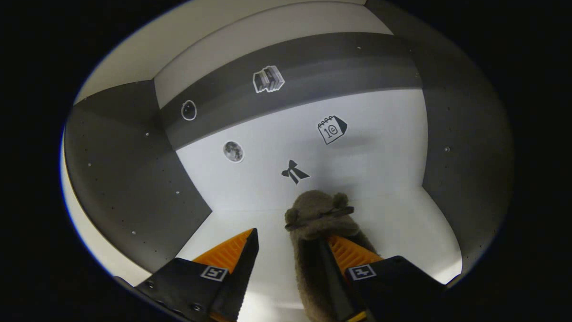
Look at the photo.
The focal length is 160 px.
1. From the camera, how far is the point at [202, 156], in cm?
About 27.9 cm
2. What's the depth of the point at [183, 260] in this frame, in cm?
About 5.9 cm
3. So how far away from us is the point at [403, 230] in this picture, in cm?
About 15.2 cm
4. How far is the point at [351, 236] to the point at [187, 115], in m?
About 0.339 m
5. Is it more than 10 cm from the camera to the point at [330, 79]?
Yes
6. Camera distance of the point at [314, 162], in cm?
About 24.1 cm
